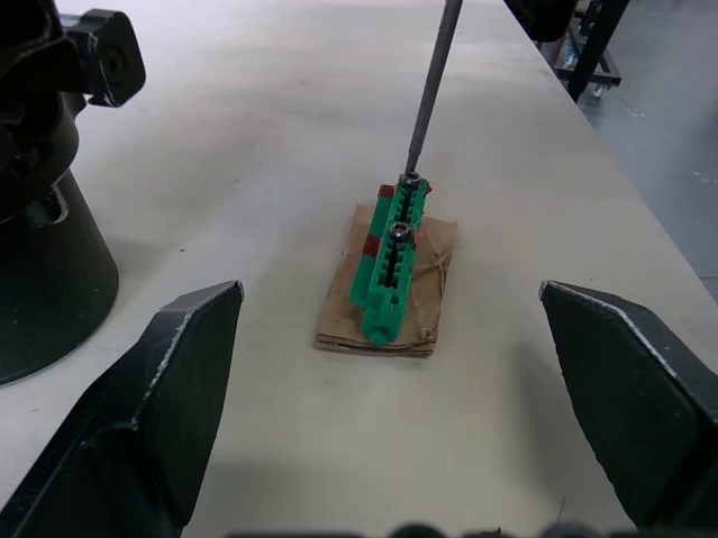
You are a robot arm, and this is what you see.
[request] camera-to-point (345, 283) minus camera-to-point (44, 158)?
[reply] About 0.037 m.
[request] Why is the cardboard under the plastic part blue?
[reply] It isn't blue; it's brown.
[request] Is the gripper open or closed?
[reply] It is open.
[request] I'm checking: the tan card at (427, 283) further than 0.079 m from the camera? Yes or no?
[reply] Yes.
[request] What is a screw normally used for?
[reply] A screw is normally used to fasten parts together.
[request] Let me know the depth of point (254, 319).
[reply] About 0.105 m.
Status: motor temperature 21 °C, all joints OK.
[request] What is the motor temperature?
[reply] 21 °C
